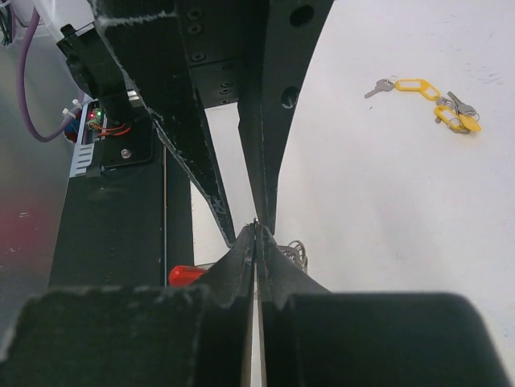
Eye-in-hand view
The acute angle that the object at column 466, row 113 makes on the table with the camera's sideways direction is 89 degrees.
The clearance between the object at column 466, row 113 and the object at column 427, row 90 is 0.9 cm.
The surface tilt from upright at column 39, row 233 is 90 degrees.
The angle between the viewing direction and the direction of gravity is 31 degrees.
